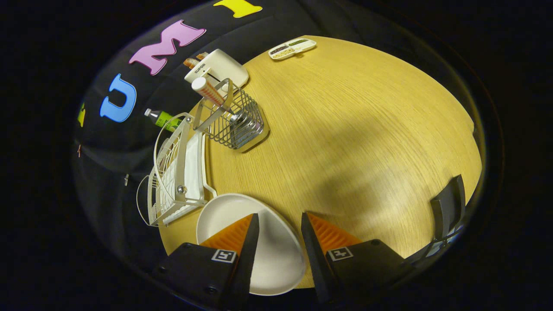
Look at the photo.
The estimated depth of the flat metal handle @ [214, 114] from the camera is 5.2 in.
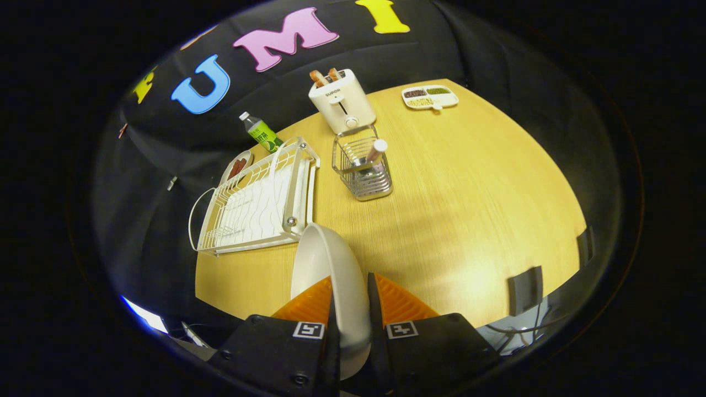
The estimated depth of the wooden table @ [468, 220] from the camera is 8.4 in.
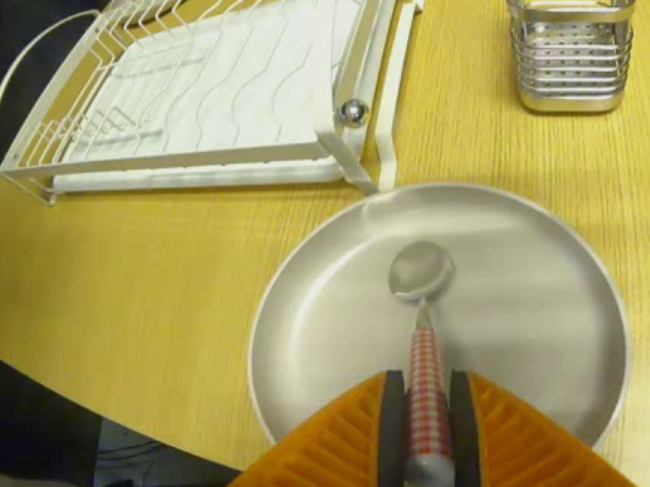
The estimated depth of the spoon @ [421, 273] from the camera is 9.7 in.
